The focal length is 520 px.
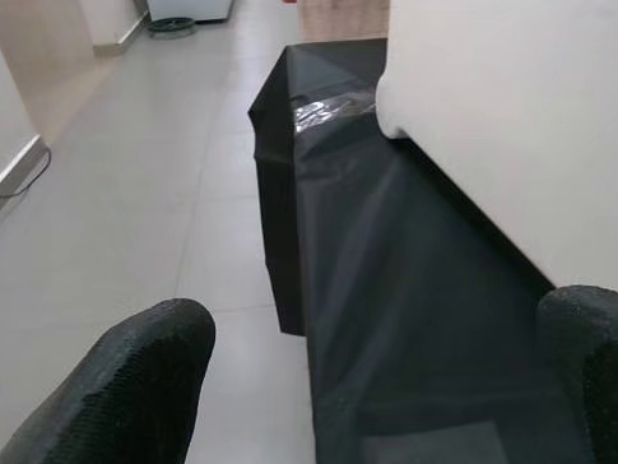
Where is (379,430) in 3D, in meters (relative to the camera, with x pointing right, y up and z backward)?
(0.032, -0.091, -0.231)

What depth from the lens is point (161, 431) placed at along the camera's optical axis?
0.08 m

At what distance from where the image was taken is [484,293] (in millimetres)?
297

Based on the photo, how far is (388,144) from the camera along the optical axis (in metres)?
0.43

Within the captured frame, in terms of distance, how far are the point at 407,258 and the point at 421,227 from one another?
3.3 centimetres

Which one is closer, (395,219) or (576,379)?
(576,379)

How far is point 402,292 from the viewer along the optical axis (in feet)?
0.98

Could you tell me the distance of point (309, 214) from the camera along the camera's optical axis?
0.36m

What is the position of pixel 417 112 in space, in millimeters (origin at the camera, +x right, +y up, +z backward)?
(82, 90, -390)

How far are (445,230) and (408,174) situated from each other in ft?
0.22

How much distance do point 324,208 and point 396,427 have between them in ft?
0.56

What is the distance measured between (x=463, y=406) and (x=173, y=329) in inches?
7.56

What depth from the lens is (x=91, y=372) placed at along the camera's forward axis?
72mm

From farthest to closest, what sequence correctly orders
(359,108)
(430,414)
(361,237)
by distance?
(359,108)
(361,237)
(430,414)

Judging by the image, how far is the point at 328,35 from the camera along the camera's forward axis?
992 mm

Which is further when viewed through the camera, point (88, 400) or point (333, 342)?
point (333, 342)

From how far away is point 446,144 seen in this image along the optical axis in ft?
1.17

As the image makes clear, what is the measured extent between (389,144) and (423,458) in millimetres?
270

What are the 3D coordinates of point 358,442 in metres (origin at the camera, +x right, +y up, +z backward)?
(0.022, -0.094, -0.225)

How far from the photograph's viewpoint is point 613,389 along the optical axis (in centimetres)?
7.5

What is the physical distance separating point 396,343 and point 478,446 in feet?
0.22

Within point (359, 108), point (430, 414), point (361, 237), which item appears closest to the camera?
point (430, 414)

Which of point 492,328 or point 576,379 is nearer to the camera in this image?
point 576,379
